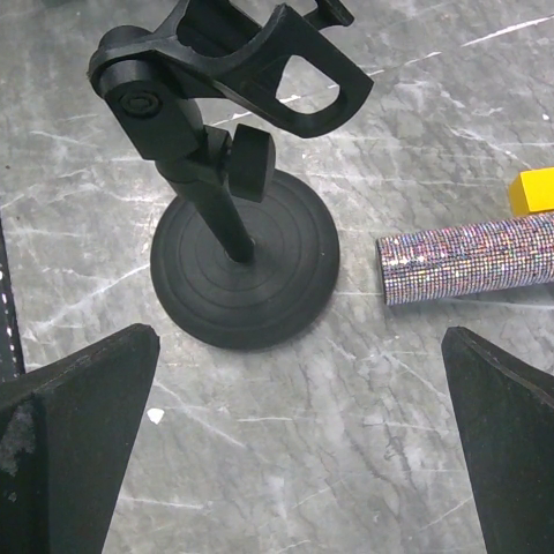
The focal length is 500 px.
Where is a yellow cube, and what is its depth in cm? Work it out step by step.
Position in the image: (538, 189)
Opposite edges: (535, 170), (542, 211)
Apparent size = √((542 − 535)² + (211 − 170)²) = 42 px
Physical size ≈ 2.4 cm
Depth = focal length × physical size ÷ apparent size = 500 × 2.4 ÷ 42 = 28.6 cm
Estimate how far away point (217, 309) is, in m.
0.293
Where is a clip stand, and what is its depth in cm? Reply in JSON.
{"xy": [246, 248], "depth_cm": 28.1}
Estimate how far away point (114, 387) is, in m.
0.122
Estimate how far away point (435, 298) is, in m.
0.299
